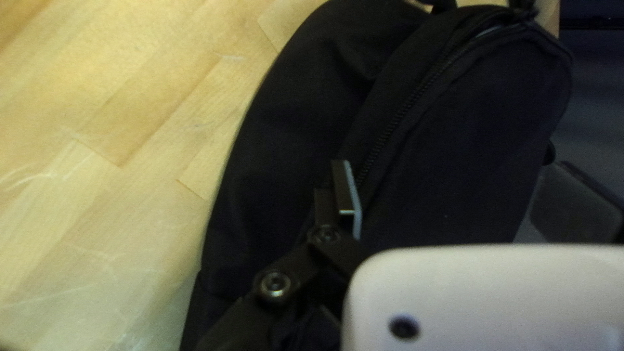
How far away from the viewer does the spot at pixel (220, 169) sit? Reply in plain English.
It's roughly 0.229 m from the lens.
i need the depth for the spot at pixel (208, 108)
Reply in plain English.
Roughly 0.210 m.
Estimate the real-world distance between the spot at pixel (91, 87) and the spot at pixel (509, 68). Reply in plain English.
Best guess: 0.221 m.
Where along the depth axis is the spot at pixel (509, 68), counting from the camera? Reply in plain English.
Around 0.192 m.
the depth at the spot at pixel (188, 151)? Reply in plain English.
0.210 m, roughly.
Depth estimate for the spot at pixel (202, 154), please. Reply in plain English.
Roughly 0.216 m from the viewpoint.
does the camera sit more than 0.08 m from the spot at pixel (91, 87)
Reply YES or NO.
YES
